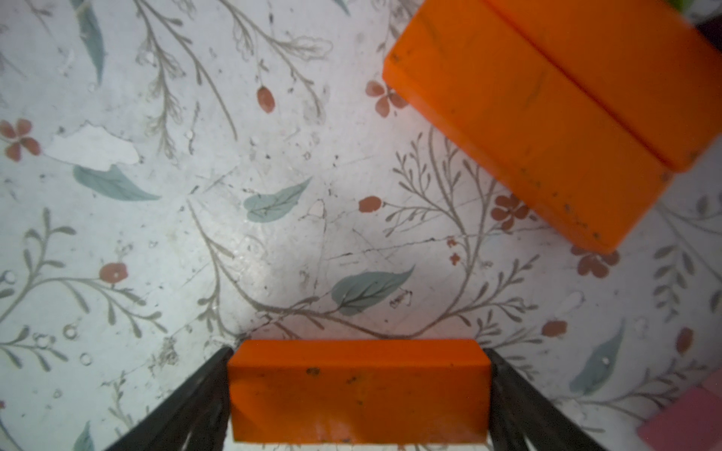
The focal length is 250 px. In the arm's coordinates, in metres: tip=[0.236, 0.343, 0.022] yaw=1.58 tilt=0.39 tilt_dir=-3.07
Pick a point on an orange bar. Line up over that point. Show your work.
Orange bar: at (359, 390)
Spot straight below the gripper: (359, 365)
Error right in the picture ~ 0.000 m
Error up in the picture ~ -0.001 m
Picture right, in the arm's axes = (cos(yaw), sin(yaw)) = (cos(1.58), sin(1.58)) = (-0.009, 1.000)
Picture up, in the arm's axes = (-sin(yaw), cos(yaw)) = (-1.000, -0.009)
Move = error right * picture right + error up * picture up = 0.000 * (-0.009, 1.000) + (-0.001) * (-1.000, -0.009) = (0.001, 0.000) m
Target = tip + move = (0.236, 0.343) + (0.001, 0.000) = (0.237, 0.343) m
Length of the move = sqrt(0.001**2 + 0.000**2) = 0.001 m
Lined up already (within 0.02 m)? 0.001 < 0.02, so yes
